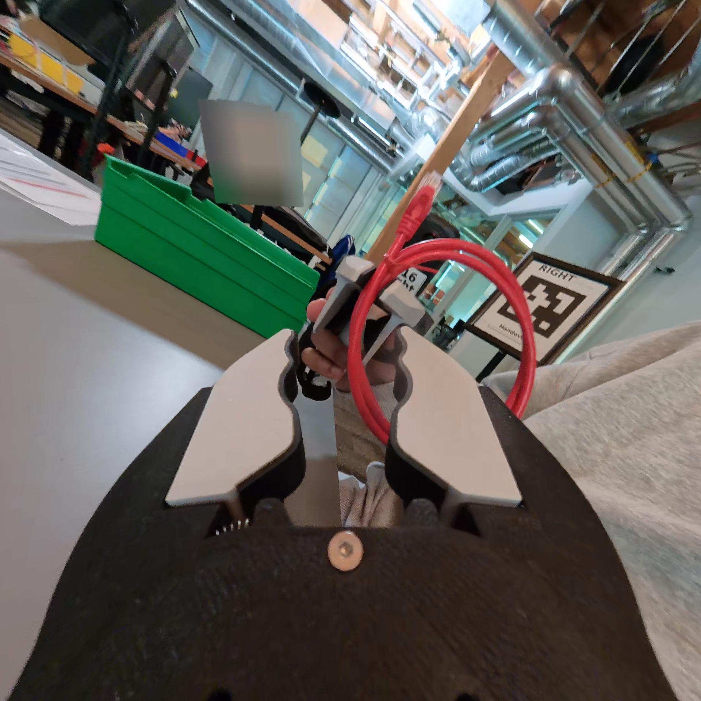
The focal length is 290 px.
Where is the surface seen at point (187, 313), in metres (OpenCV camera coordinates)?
(-0.199, -0.045, 0.360)

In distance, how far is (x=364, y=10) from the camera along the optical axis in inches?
143.69

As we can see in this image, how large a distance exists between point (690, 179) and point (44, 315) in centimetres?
406.7

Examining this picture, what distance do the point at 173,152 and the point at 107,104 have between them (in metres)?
3.068

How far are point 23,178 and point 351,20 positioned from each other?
4.664 metres

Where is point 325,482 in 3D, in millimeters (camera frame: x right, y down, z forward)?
(-22, 113, 251)

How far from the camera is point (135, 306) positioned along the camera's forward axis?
1.010 ft

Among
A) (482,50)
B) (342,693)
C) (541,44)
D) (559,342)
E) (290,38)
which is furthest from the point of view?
(290,38)

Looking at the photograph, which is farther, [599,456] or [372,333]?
[599,456]

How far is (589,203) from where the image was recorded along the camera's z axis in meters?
2.648

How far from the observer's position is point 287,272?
0.388 metres

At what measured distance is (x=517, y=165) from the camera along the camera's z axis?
308.4 cm

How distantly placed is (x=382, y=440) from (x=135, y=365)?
210mm

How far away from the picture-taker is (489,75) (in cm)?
241.5

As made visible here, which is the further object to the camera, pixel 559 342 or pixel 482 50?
pixel 482 50

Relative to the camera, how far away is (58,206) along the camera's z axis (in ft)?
1.319

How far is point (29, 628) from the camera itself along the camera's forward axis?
10.2 cm
